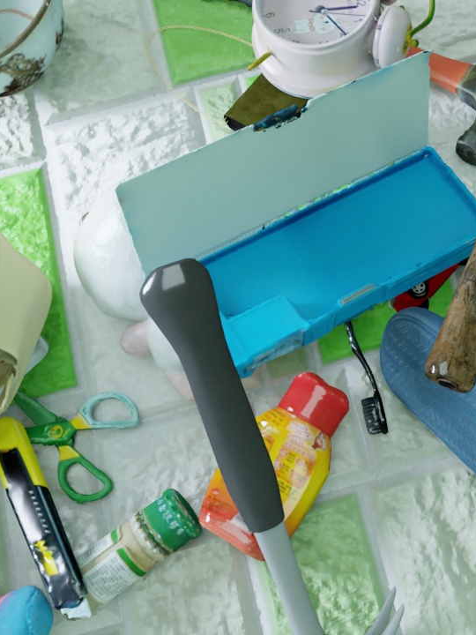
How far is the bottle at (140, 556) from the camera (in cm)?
57.7
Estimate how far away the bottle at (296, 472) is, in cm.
58.9
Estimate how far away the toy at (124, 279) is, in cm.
61.8
